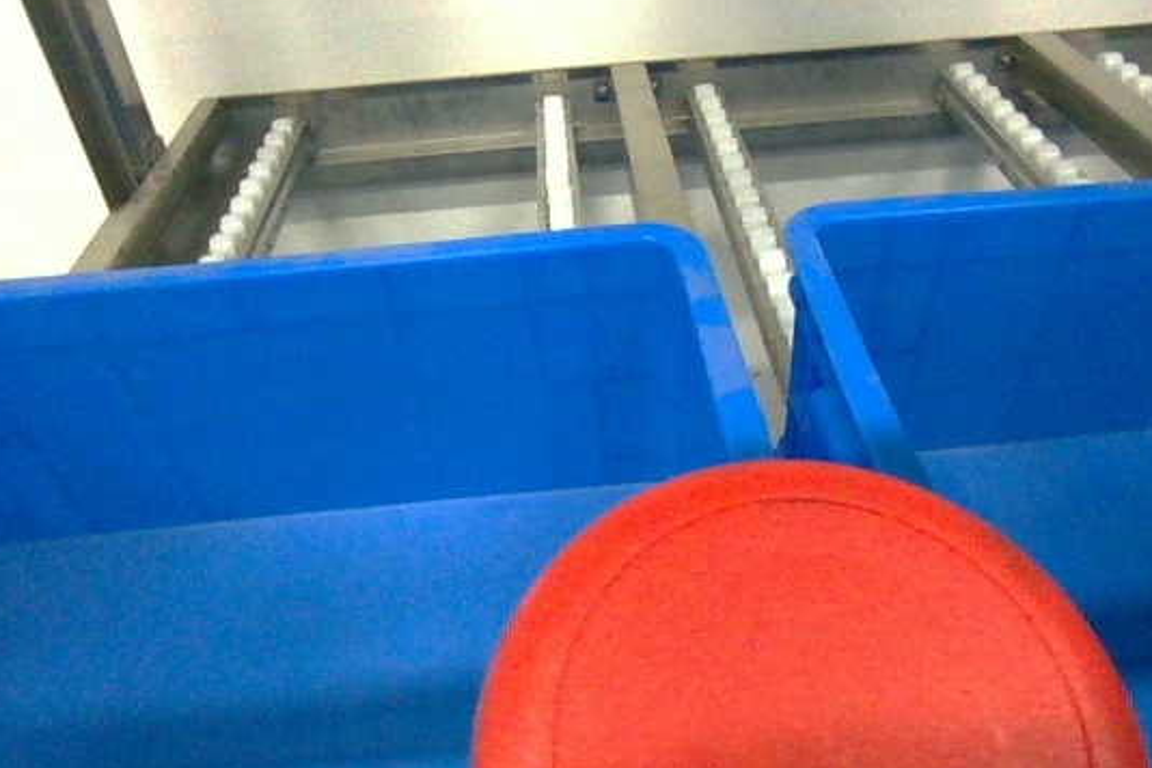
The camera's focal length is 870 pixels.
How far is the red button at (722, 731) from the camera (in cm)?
6.9
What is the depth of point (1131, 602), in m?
0.438
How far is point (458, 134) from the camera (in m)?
0.948
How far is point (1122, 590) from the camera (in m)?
0.444
